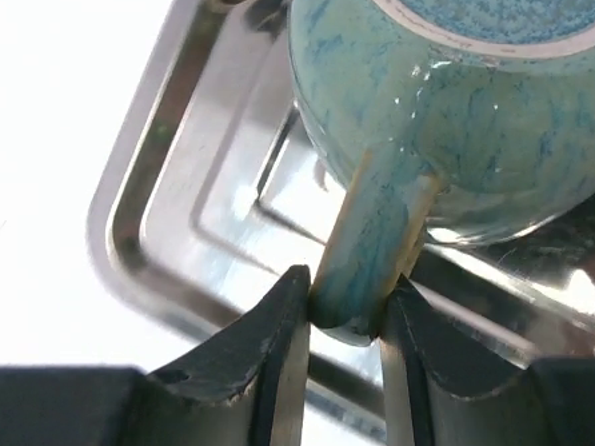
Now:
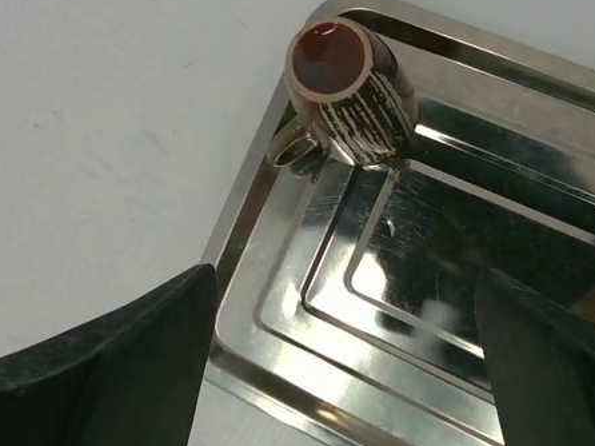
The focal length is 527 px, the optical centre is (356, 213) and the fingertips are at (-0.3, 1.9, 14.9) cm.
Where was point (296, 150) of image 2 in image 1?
out of view
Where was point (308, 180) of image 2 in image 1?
[266, 40]
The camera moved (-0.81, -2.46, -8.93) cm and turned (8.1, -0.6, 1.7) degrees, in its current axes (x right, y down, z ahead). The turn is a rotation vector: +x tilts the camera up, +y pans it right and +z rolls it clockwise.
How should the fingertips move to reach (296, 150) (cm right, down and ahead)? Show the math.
Match in image 1: out of view, so can't triangulate
Depth by eye: about 32.1 cm
Right of the camera = (x - centre x) * depth / focal length = (296 - 356) * 32.1 / 527 = -3.7 cm
Down from the camera = (y - centre y) * depth / focal length = (150 - 213) * 32.1 / 527 = -3.8 cm
From the fingertips = (right, down, depth) - fingertips = (-3.7, -3.8, 32.1) - (-0.3, 1.9, 14.9) = (-3.4, -5.7, 17.2) cm
Between the fingers? no
